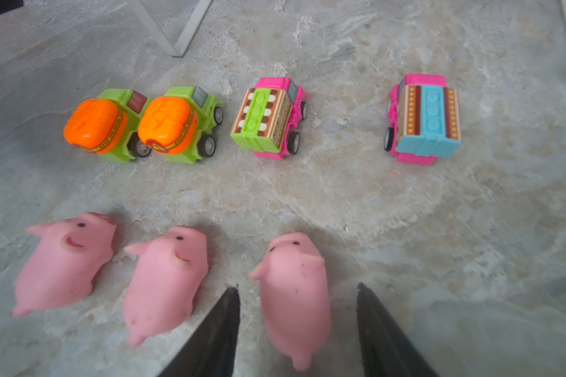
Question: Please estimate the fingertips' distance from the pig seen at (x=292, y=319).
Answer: About 0.8 centimetres.

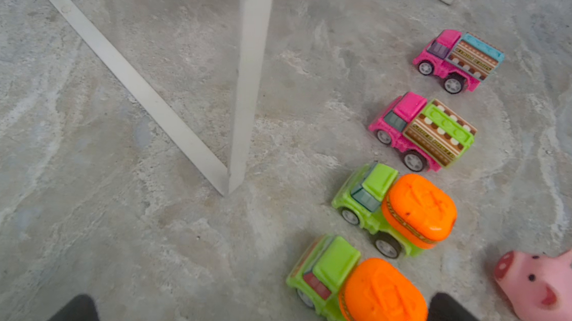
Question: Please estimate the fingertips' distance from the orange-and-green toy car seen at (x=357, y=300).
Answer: About 5.2 centimetres.

